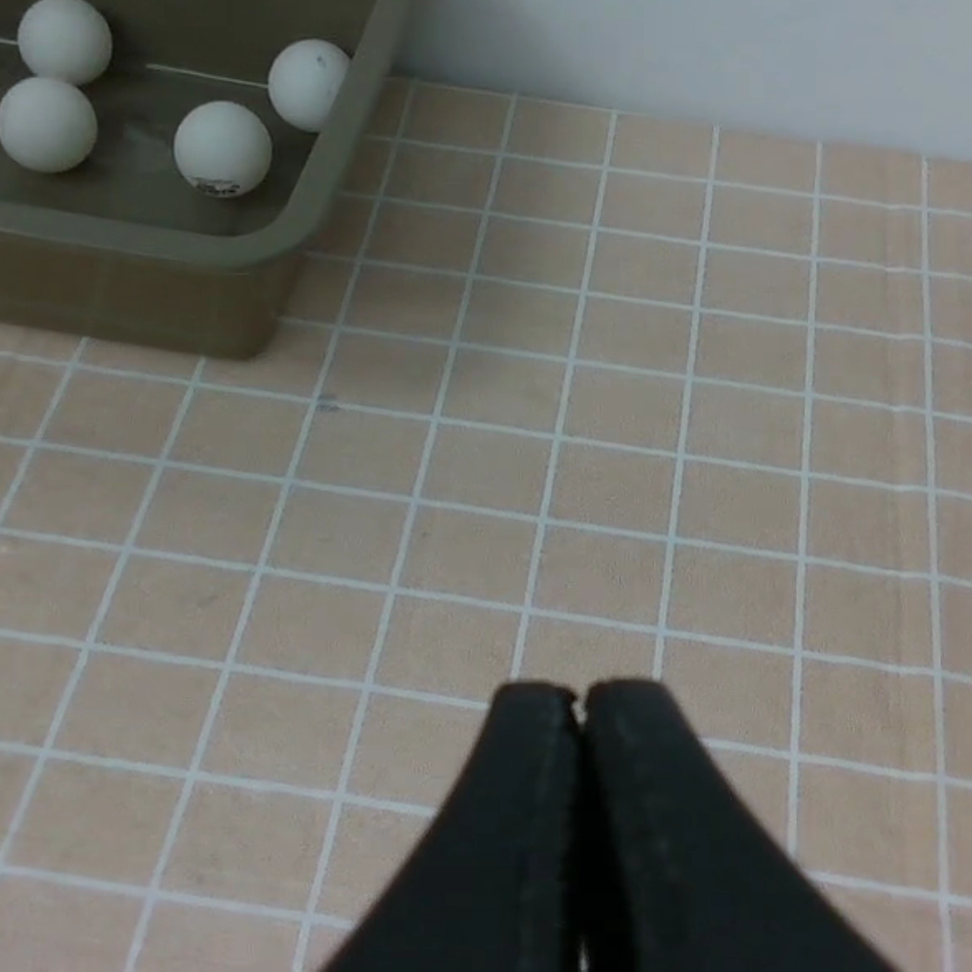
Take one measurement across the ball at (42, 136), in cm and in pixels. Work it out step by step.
Real span: about 3.9 cm
Edges: (32, 169), (61, 81)
Apparent span = sqrt((61 - 32)^2 + (169 - 81)^2) = 93 px
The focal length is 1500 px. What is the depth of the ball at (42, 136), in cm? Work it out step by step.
Depth = focal length * real span / apparent span = 1500 * 3.9 / 93 = 62.9 cm
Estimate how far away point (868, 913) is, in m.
0.46
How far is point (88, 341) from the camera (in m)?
0.59
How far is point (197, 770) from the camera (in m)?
0.48
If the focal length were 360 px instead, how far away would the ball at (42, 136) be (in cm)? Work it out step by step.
Depth = focal length * real span / apparent span = 360 * 3.9 / 93 = 15.1 cm
